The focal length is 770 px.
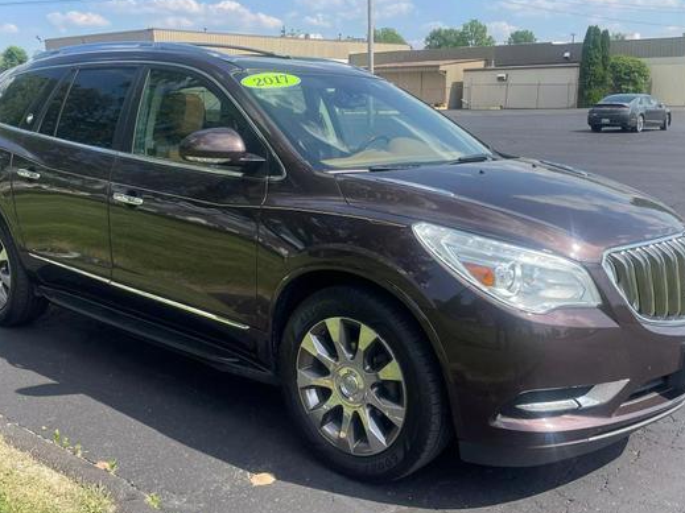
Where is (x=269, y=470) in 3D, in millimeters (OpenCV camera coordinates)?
(-337, 993, 3552)

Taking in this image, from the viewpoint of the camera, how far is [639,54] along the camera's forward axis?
200ft

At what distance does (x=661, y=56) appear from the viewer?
59261 mm

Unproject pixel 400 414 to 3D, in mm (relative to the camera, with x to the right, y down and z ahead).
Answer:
(243, 664, 3211)

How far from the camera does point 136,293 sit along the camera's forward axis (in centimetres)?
431

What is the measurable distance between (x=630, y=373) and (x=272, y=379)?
5.42 ft

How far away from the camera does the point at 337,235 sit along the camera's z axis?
10.8ft

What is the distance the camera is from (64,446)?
12.2 ft

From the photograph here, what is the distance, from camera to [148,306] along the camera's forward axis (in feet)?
14.0

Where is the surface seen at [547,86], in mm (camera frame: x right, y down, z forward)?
(16002, -13321, 60101)

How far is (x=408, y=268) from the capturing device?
3.08 m

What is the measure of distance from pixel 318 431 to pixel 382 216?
1061 mm

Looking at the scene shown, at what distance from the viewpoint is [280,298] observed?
3589 millimetres

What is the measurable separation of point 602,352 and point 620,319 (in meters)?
0.16

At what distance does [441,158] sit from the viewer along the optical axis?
13.8 feet

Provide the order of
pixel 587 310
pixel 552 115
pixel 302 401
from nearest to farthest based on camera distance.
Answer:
1. pixel 587 310
2. pixel 302 401
3. pixel 552 115

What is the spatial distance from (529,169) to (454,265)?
1297 millimetres

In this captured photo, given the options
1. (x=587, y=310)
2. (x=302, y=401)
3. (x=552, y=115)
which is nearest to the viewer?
(x=587, y=310)

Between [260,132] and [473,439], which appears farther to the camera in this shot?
[260,132]

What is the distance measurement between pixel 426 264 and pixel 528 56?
7047cm

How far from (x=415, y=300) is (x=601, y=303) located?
0.72 metres

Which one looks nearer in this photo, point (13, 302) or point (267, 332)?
point (267, 332)

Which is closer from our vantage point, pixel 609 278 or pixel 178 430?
pixel 609 278
